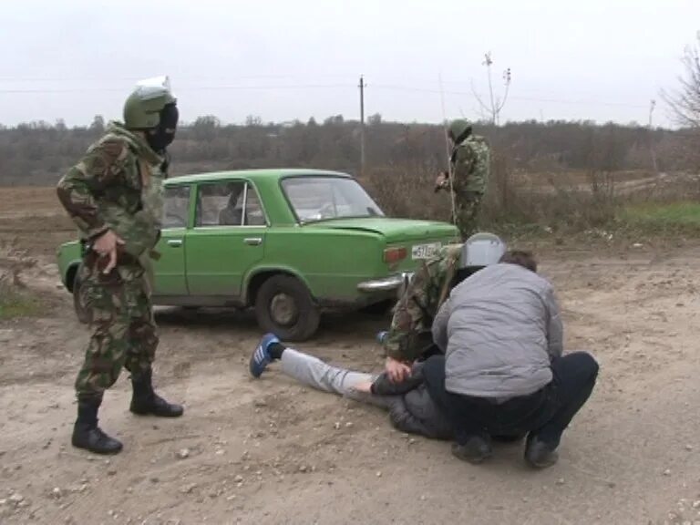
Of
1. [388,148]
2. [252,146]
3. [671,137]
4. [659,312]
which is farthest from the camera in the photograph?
[252,146]

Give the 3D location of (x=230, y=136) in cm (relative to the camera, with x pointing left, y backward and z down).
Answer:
(498, -3384, -524)

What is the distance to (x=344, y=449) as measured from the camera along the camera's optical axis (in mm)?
4355

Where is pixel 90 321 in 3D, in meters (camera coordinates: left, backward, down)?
(1.34, -4.21, 0.30)

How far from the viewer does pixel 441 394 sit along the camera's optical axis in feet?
13.1

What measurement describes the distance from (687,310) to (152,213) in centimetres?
531

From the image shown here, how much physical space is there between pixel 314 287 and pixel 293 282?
241mm

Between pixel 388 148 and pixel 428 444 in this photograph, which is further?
pixel 388 148

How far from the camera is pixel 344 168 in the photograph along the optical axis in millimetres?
20594

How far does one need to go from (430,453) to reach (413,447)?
118 millimetres

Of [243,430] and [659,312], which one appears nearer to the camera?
[243,430]

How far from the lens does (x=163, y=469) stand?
411cm

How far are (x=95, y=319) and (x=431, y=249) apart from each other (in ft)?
11.3

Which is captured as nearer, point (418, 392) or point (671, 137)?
point (418, 392)

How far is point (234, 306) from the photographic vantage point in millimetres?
7371

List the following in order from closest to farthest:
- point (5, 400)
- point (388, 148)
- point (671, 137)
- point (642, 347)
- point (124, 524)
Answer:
point (124, 524), point (5, 400), point (642, 347), point (388, 148), point (671, 137)

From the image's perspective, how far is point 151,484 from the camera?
3.94 m

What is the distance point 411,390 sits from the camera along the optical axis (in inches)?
181

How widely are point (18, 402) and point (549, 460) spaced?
3.37 m

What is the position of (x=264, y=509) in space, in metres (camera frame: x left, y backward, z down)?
(0.39, -3.71, 1.13)

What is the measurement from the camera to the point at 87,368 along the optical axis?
13.7 feet

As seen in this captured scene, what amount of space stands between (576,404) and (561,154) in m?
12.4

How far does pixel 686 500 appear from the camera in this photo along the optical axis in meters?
3.78
